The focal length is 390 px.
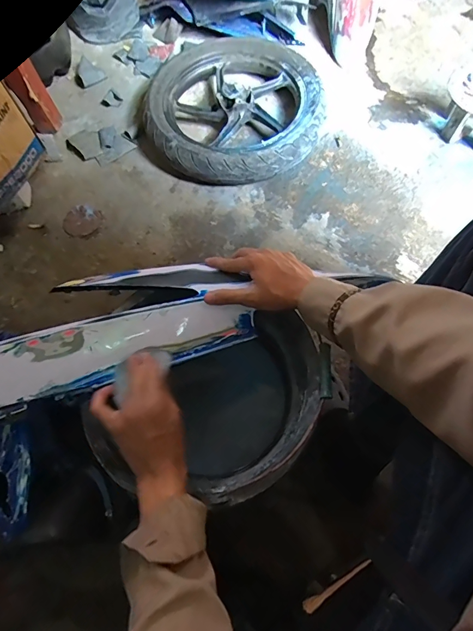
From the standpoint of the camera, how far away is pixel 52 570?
0.64 meters

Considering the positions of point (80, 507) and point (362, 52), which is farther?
point (362, 52)

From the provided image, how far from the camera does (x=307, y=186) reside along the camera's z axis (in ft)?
3.24

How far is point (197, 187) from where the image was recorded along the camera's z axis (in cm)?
100.2

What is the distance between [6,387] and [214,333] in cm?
28.6

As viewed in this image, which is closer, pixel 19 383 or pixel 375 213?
pixel 19 383

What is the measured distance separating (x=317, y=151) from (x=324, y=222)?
0.24m

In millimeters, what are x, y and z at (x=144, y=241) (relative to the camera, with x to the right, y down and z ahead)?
(-224, -180, 934)

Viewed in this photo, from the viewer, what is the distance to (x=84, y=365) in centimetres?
51.8

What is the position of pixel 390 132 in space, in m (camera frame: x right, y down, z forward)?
(0.417, -0.497, 1.044)

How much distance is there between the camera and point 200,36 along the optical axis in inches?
47.86

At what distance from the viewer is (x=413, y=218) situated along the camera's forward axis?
36.64 inches

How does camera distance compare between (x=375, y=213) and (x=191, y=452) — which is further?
(x=375, y=213)

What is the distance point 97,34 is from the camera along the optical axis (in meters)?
1.27

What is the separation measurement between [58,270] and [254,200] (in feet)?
1.65

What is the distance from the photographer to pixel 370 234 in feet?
3.01

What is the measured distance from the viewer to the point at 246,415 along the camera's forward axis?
805 mm

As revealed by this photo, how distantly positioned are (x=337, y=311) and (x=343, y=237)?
0.52 meters

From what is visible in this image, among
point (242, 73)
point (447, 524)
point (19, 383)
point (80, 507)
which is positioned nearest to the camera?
point (447, 524)

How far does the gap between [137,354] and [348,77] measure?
1082mm

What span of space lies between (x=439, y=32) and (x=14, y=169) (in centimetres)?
130.0

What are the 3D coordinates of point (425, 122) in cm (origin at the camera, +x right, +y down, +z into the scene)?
(51.1, -52.1, 104.0)

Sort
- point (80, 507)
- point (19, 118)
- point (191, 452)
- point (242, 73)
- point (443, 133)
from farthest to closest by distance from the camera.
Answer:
point (242, 73), point (443, 133), point (19, 118), point (191, 452), point (80, 507)
